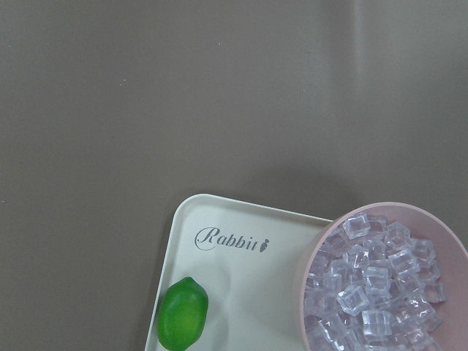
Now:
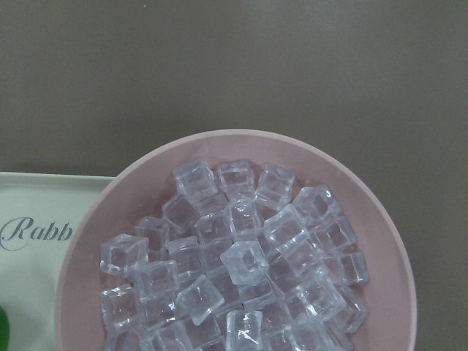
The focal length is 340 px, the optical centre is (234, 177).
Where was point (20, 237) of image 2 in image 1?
[210, 241]
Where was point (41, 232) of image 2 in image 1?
[224, 240]
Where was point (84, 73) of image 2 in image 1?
[260, 131]
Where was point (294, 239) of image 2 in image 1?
[406, 269]
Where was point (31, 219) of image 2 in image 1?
[218, 229]
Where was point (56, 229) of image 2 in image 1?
[234, 239]
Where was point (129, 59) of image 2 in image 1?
[290, 127]
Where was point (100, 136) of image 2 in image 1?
[267, 177]
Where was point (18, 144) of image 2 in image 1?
[212, 174]
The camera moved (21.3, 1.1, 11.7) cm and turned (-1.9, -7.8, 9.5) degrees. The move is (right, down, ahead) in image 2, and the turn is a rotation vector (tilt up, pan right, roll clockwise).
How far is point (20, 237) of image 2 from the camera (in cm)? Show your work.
Match in image 1: (210, 241)
Lens distortion: small
Without the rotation = (210, 241) rotated by (1.9, 7.8, -9.5) degrees = (266, 229)
Parallax in x = 266 - 20 = 246 px
Pixels from centre = 266 - 234 = 32 px
Depth = (focal length * move right - pixels from centre * move ahead) / parallax = (340 * 21.3 - 32 * 11.7) / 246 = (7242 - 374.4) / 246 = 6867.6 / 246 = 27.9 cm
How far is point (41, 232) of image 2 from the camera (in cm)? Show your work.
Match in image 1: (224, 240)
Lens distortion: small
Without the rotation = (224, 240) rotated by (1.9, 7.8, -9.5) degrees = (280, 226)
Parallax in x = 280 - 41 = 239 px
Pixels from centre = 280 - 234 = 46 px
Depth = (focal length * move right - pixels from centre * move ahead) / parallax = (340 * 21.3 - 46 * 11.7) / 239 = (7242 - 538.2) / 239 = 6703.8 / 239 = 28.0 cm
